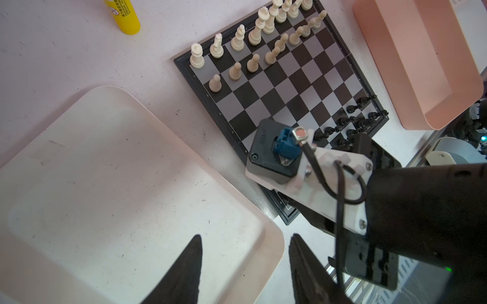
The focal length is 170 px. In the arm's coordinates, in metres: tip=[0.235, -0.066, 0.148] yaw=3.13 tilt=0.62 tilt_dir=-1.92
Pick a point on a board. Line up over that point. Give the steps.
Board: at (301, 91)
Spot straight below the gripper: (219, 202)
Gap right in the picture ≈ 0.119 m
Gap up in the picture ≈ 0.148 m
Picture right, in the arm's axes = (cos(yaw), sin(yaw)) = (cos(3.13), sin(3.13)) = (-1.000, 0.012)
Picture up, in the arm's axes = (-sin(yaw), cos(yaw)) = (-0.012, -1.000)
Move = gap right × picture right + gap up × picture up = 0.119 × (-1.000, 0.012) + 0.148 × (-0.012, -1.000) = (-0.121, -0.147) m
Target = tip + move = (0.235, -0.066) + (-0.121, -0.147) = (0.114, -0.213) m
Distance to move = √((-0.121)² + (-0.147)²) = 0.190 m
Lined up before moving (within 0.02 m)? 0.190 ≥ 0.02, so no
